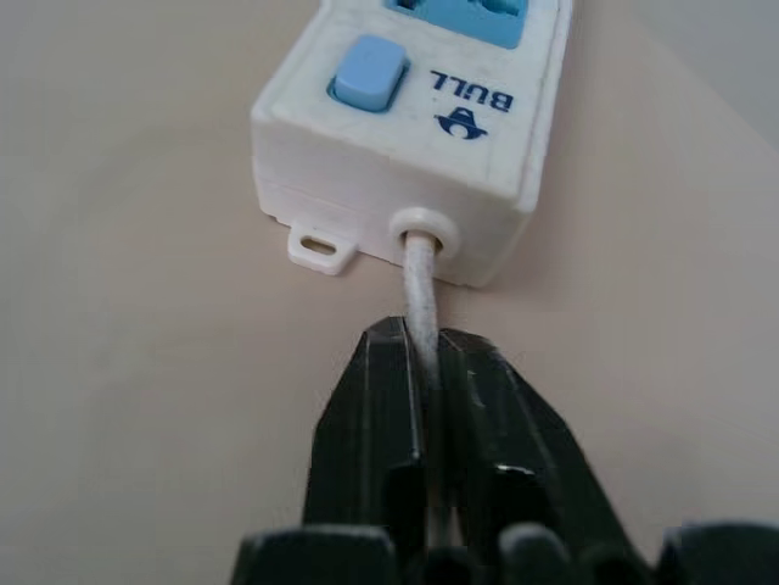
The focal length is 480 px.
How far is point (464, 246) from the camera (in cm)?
11.2
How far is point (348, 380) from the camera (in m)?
0.074
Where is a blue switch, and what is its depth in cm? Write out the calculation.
Pixel: (368, 70)
Edges: (341, 60), (397, 86)
Span in pixels = sqrt((397 - 341)^2 + (86 - 60)^2) = 62 px
True span: about 1.3 cm
Depth = focal length * true span / span in pixels = 480 * 1.3 / 62 = 10.1 cm
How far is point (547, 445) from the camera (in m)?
0.065
